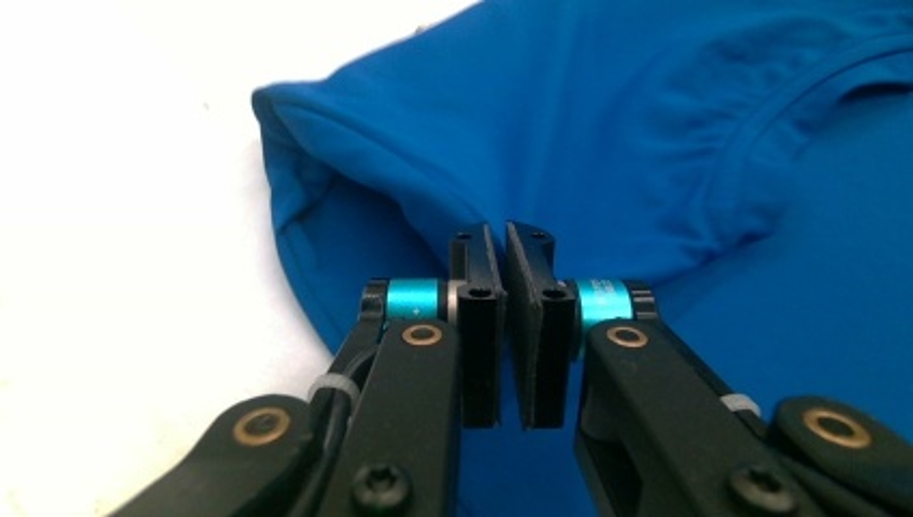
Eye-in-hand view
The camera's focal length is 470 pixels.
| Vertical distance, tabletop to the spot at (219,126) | 0 cm |
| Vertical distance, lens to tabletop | 13 cm |
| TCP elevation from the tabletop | 3 cm |
